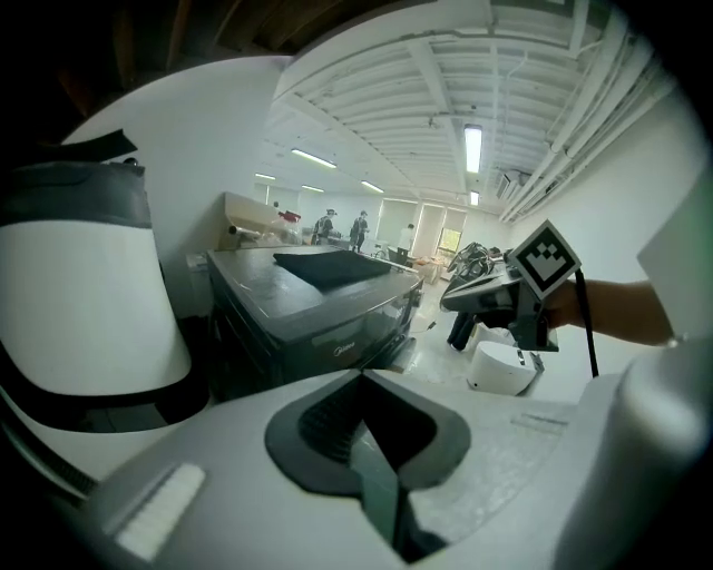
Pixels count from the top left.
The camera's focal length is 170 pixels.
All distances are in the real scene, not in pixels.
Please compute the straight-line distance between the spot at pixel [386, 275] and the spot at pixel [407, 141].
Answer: Roughly 304.4 cm
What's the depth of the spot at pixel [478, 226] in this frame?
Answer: Roughly 404.5 cm
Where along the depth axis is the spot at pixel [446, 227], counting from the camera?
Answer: Roughly 435.7 cm
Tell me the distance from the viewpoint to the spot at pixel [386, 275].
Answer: Roughly 52.6 cm
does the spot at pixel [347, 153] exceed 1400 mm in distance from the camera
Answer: Yes
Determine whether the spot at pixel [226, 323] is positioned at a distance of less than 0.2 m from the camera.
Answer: No
